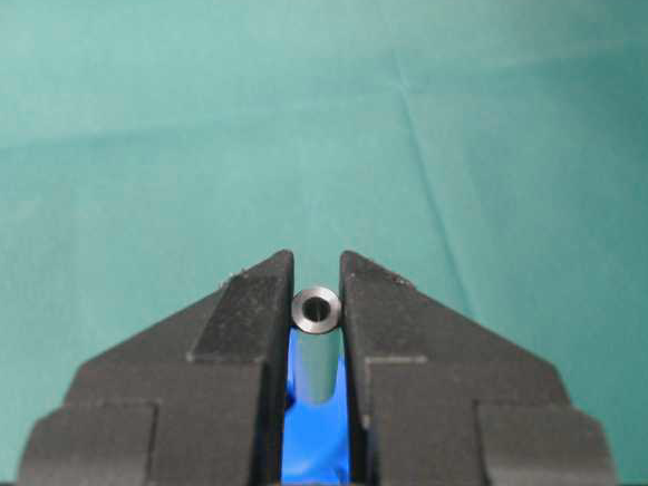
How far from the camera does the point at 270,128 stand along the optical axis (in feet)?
1.156

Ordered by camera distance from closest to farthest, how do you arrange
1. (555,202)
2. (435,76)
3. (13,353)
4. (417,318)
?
1. (417,318)
2. (13,353)
3. (555,202)
4. (435,76)

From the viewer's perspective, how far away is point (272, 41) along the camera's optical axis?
1.266 ft

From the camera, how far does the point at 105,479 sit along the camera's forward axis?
0.078 meters

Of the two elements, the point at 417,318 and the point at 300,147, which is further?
the point at 300,147

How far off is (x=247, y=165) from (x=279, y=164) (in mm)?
15

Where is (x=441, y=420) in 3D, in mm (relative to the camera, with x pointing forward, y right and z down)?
(82, 13, 20)

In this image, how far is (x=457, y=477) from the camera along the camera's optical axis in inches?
3.08

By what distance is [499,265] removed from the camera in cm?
30.9

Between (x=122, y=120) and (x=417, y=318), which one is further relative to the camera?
(x=122, y=120)

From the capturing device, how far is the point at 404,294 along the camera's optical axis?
12.2 cm

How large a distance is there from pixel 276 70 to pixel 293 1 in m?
0.055

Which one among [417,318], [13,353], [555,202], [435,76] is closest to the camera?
[417,318]

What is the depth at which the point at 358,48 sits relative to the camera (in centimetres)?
38.2

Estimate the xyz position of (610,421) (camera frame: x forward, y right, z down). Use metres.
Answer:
(0.271, 0.107, 0.067)

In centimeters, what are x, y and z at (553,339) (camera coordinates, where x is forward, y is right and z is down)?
(29.0, 9.2, 3.9)

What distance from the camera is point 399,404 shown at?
88 millimetres

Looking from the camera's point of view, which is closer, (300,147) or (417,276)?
(417,276)

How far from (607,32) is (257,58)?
18.7cm

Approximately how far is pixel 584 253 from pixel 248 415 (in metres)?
0.257

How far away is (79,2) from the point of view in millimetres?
404

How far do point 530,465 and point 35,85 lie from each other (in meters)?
0.353

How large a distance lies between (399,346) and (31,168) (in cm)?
28.5
